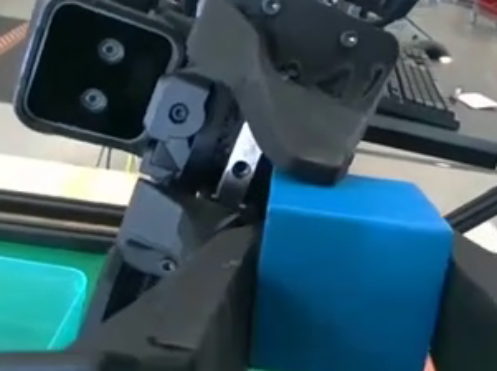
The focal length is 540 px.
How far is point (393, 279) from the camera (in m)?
0.087
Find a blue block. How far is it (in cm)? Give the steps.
Pixel: (350, 281)
Edge pixels: (258, 263), (439, 292)
Size in the image = √((439 - 258)² + (292 - 263)²) = 183 px
True size ≈ 3.0 cm
Depth = focal length · true size / size in the image = 540 · 3.0 / 183 = 8.9 cm
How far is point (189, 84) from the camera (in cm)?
16.7
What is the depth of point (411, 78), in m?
1.069
